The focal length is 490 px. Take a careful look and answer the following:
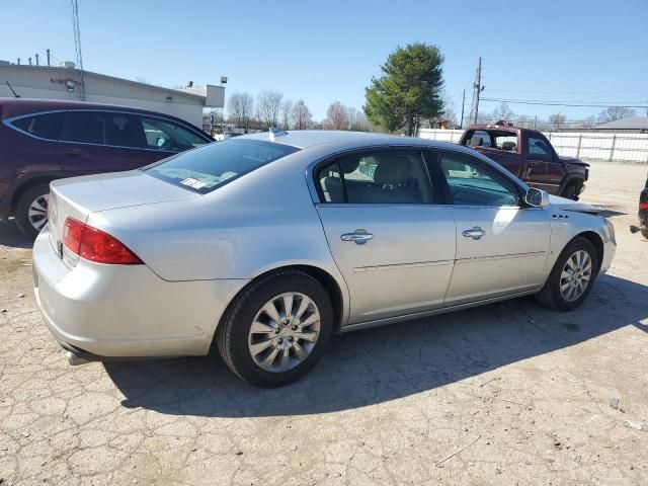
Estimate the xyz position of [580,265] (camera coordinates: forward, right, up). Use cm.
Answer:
(459, 240, -21)

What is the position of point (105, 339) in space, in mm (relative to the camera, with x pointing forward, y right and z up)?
(2506, -1114, -494)

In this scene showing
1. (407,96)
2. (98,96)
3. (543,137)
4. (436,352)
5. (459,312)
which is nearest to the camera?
(436,352)

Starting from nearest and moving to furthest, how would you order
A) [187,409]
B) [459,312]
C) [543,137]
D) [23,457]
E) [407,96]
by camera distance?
[23,457] < [187,409] < [459,312] < [543,137] < [407,96]

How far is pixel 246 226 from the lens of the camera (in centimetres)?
273

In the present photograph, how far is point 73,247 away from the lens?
2.58 metres

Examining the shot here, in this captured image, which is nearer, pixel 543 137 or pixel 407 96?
pixel 543 137

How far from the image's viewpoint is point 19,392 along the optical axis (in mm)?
2812

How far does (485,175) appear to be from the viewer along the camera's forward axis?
407 centimetres

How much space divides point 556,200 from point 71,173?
17.7ft

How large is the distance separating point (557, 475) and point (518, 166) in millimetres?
8217

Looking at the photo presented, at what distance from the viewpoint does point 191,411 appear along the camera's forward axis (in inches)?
108

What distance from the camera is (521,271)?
412cm

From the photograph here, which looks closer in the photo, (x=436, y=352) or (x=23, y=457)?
(x=23, y=457)

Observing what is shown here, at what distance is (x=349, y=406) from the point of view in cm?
289

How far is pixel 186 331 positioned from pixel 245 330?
323 mm

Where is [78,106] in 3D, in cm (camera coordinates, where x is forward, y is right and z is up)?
(611, -306, 170)

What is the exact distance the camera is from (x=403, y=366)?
11.2ft

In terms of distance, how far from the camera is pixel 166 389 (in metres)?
2.95

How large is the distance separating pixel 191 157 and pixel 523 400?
283cm

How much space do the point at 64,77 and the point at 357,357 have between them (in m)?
34.1

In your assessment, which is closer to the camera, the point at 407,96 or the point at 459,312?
the point at 459,312

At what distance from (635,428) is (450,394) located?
1.05 m
